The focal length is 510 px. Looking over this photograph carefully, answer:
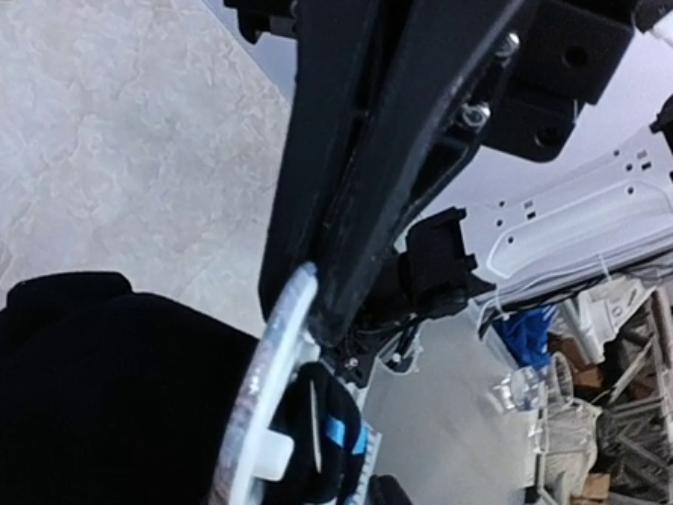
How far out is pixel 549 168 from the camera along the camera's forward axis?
647 mm

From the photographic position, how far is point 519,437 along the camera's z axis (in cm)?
78.2

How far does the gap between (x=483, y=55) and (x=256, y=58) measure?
0.543 meters

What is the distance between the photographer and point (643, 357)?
10.628ft

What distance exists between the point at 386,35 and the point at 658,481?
3533 mm

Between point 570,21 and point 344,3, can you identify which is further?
point 570,21

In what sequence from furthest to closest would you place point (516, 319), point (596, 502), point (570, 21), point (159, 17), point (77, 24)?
point (596, 502)
point (516, 319)
point (159, 17)
point (77, 24)
point (570, 21)

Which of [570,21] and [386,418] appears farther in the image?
[386,418]

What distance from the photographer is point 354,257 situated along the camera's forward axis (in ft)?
0.235

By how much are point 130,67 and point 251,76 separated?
0.528 ft

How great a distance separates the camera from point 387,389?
21.53 inches

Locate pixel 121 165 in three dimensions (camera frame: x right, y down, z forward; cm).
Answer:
(-16.3, -6.5, 37.6)

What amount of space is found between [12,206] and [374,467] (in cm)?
39.2

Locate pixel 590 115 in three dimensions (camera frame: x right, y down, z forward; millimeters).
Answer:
(312, -162, 582)

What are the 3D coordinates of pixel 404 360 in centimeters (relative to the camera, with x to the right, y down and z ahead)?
(7.7, 12.1, 58.7)

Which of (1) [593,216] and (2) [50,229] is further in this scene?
(1) [593,216]

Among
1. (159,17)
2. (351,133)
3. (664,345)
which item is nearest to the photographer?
(351,133)

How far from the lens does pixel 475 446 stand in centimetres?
65.8

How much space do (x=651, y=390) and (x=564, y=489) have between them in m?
2.783

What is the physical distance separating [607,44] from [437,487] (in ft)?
1.843

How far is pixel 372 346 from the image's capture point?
1.734 ft

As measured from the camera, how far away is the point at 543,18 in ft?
0.323

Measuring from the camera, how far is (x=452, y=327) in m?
0.708
